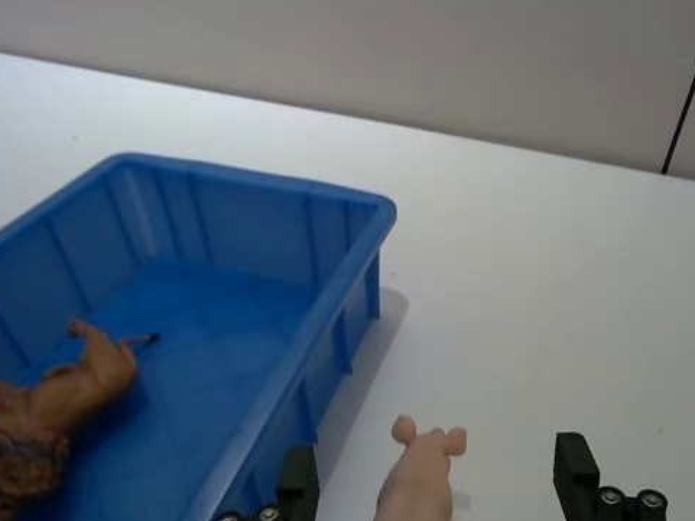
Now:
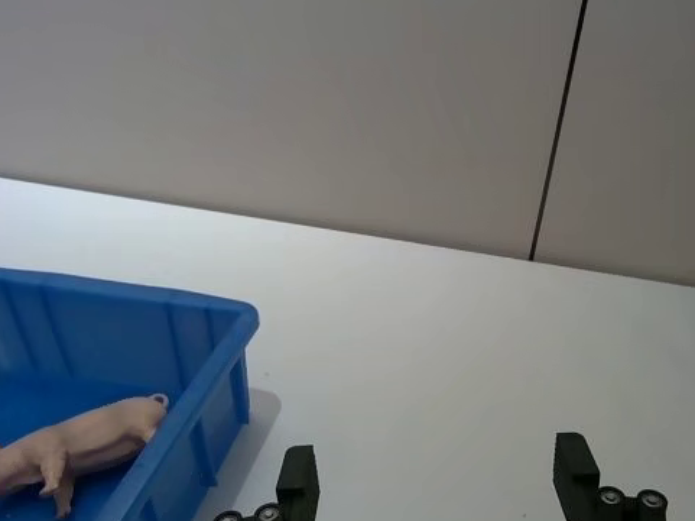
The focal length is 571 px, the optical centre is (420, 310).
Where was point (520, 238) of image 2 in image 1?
[656, 150]
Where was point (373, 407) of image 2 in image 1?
[501, 313]
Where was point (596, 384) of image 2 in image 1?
out of view
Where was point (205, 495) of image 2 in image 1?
[341, 383]
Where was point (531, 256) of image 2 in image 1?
[664, 170]
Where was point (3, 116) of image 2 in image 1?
[136, 13]
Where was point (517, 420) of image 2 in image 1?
[652, 337]
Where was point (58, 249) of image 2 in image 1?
[190, 146]
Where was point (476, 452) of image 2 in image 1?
[608, 365]
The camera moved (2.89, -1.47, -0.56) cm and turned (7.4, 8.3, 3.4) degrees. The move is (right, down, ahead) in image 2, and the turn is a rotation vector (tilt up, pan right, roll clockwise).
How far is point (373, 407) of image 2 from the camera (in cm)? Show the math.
Match in image 1: (501, 313)
Lens distortion: small
Without the rotation = (501, 313) rotated by (-7.4, -8.3, -3.4) degrees = (420, 385)
Disparity in x = 420 - 373 = 47 px
Pixels from centre = 420 - 420 = 0 px
Depth = (focal length * move right - pixels from centre * move ahead) / disparity = (571 * 2.89 - 0 * (-0.56)) / 47 = (1650.19 - 0) / 47 = 1650.19 / 47 = 35.1 cm
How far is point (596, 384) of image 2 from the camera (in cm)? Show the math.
Match in image 1: out of view, so can't triangulate
Depth by eye ~ 38.4 cm
